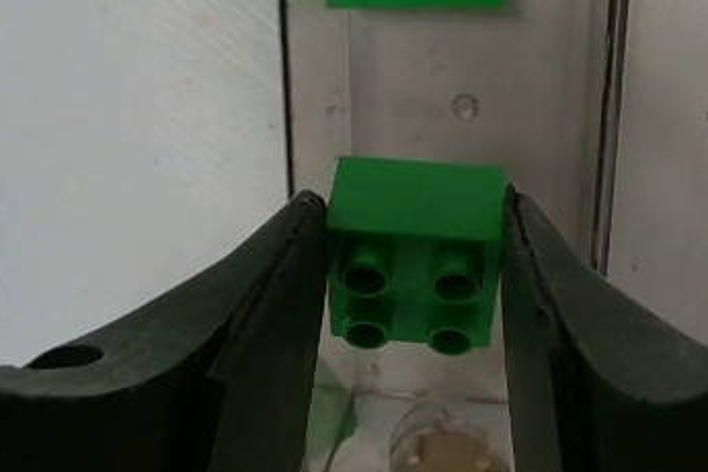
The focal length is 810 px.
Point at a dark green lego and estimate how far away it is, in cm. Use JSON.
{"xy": [415, 226], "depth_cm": 13.6}
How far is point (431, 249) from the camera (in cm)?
13.7
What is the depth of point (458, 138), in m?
0.257
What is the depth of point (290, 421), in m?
0.109
